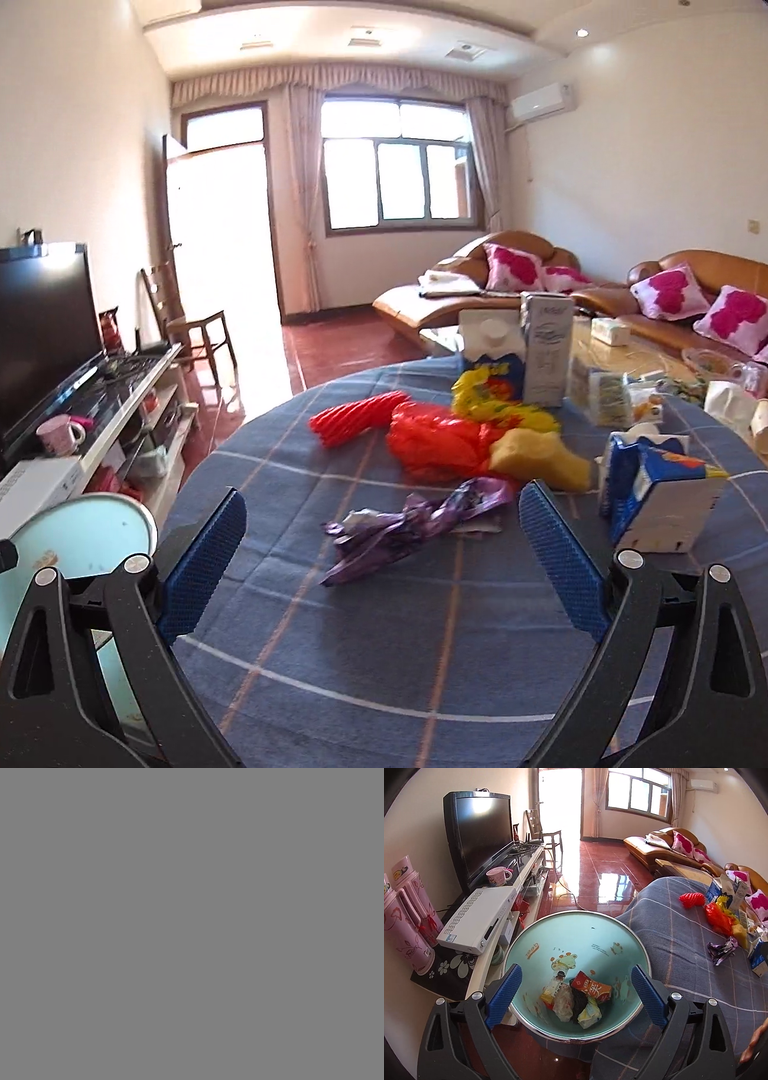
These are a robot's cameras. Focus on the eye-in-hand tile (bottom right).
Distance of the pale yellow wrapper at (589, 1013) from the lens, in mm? 275 millimeters.
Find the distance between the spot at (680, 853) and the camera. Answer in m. 1.727 meters or so.
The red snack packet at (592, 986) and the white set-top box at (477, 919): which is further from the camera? My answer is the white set-top box.
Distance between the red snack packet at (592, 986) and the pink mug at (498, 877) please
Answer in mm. About 659 millimeters.
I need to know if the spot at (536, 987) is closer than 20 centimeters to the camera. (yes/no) No.
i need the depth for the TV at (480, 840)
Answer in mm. I'd estimate 566 millimeters.
